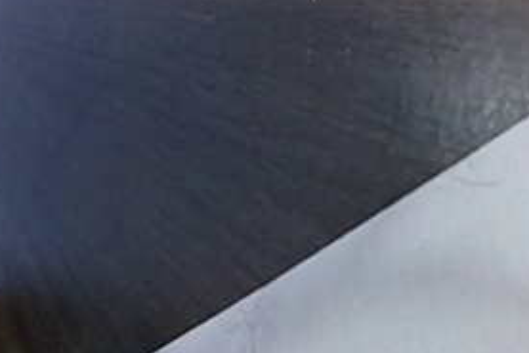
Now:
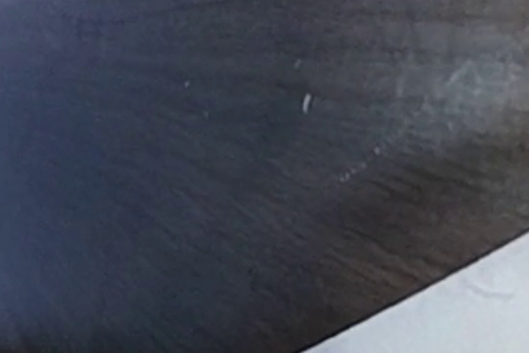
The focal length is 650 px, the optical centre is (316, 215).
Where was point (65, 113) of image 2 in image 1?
[90, 31]
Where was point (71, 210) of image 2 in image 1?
[89, 118]
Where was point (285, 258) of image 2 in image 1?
[287, 131]
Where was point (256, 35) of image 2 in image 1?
out of view
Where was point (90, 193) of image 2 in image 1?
[109, 99]
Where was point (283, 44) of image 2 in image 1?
out of view
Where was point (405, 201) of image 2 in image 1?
[399, 67]
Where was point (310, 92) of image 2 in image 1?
out of view
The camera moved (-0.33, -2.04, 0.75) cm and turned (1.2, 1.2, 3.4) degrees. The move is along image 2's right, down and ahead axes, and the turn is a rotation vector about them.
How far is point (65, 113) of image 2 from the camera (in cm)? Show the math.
In image 1: (90, 31)
Lens distortion: too large to triangulate
Estimated depth ~ 19.4 cm
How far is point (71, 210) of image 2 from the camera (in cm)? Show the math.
In image 1: (89, 118)
Lens distortion: too large to triangulate
Estimated depth ~ 18.3 cm
